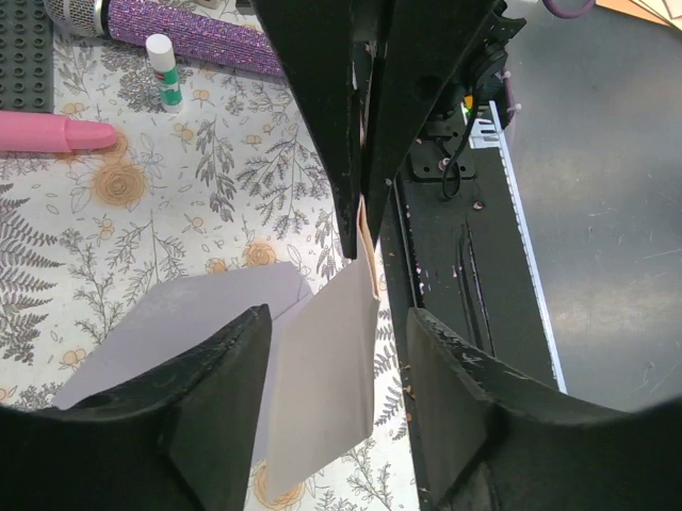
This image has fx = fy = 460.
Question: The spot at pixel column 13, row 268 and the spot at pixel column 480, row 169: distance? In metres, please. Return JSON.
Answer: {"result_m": 0.441}

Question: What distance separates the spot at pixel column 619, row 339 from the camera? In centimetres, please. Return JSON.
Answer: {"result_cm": 45.7}

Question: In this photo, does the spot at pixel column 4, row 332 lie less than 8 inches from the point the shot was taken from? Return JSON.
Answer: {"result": false}

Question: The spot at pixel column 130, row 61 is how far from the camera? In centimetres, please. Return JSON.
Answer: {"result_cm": 44.6}

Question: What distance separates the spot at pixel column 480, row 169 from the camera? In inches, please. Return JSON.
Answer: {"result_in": 19.0}

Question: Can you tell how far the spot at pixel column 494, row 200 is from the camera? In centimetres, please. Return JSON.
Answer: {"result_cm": 47.6}

